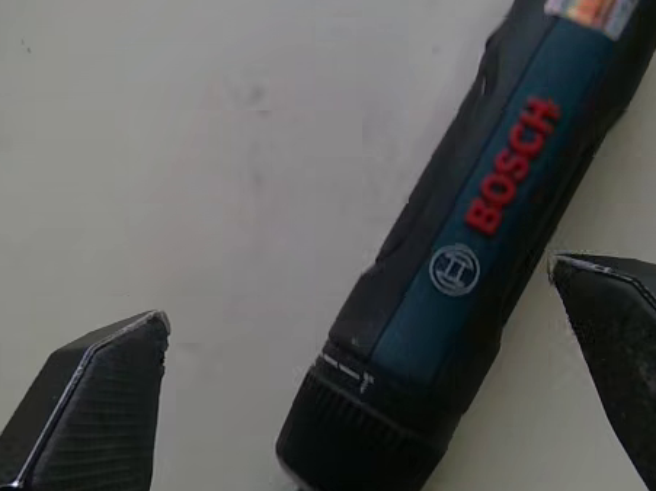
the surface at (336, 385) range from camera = 117 mm
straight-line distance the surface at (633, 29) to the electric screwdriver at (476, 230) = 61 mm
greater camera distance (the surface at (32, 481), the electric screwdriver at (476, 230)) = The electric screwdriver at (476, 230)
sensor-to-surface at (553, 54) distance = 131 mm
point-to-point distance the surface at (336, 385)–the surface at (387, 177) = 68 mm
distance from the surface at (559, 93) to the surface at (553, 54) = 9 mm
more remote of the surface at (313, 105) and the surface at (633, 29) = The surface at (313, 105)
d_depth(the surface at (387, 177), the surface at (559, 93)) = 34 mm
